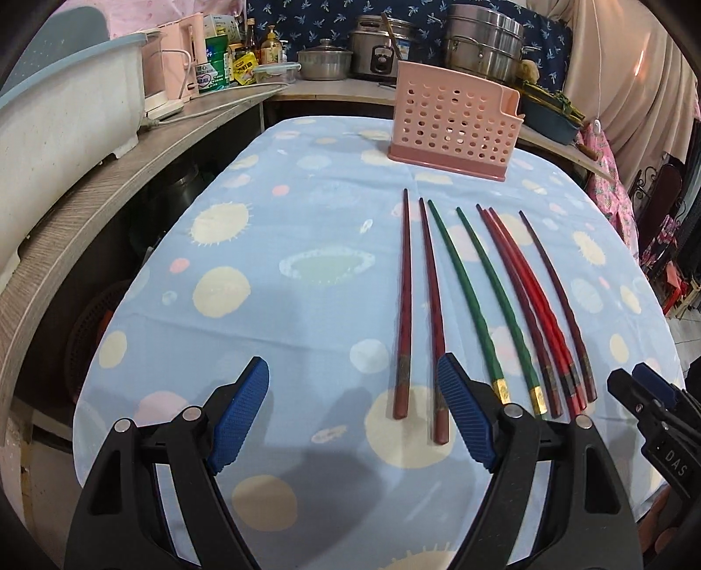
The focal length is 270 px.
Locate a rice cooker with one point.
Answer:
(381, 48)

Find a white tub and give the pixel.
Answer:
(65, 101)

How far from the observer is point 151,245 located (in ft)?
1.43

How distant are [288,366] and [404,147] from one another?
0.32 metres

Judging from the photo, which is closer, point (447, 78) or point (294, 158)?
point (447, 78)

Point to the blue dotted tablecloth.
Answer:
[285, 333]

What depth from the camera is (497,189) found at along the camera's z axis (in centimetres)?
31.4

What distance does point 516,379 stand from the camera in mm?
153

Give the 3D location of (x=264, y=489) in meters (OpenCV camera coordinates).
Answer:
(-0.046, 0.108, 0.107)

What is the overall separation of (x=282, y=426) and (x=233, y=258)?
0.468 feet

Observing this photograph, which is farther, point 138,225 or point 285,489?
point 138,225

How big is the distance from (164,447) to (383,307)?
0.517 ft

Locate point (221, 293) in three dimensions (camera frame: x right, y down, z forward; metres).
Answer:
(-0.098, 0.007, 0.188)

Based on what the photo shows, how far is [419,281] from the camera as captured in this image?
205 mm

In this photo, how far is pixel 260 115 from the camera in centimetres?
55.5

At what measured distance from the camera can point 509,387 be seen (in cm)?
14.9

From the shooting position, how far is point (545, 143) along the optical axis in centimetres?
51.7

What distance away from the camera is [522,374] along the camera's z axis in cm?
15.5

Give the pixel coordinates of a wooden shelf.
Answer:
[88,205]

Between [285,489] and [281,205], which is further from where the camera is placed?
[281,205]

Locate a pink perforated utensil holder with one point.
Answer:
(455, 118)

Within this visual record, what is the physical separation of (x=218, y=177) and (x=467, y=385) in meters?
0.36
